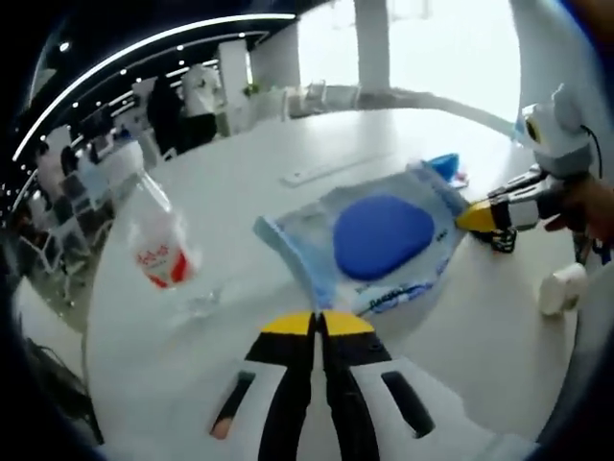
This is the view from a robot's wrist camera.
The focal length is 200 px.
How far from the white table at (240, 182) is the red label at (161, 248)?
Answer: 0.310 metres
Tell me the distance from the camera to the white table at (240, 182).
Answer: 0.404 metres
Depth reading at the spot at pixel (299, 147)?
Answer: 0.546 metres
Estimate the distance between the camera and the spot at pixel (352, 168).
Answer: 0.418 metres
